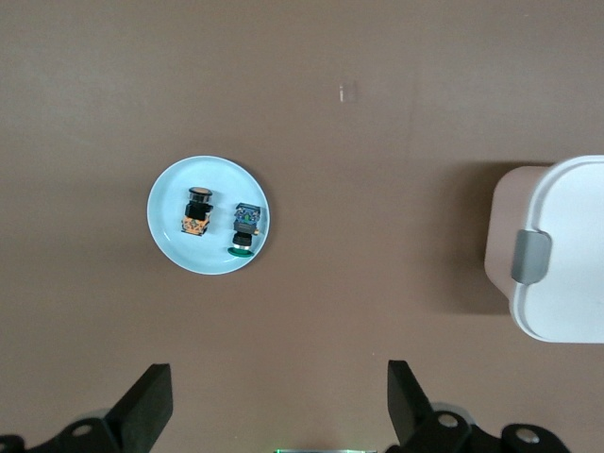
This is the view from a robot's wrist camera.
<question>What is the position of the grey latch in cm, measured from the camera along the axes x right, y down, z forward?</question>
<answer>[26.7, 1.7, 42.4]</answer>
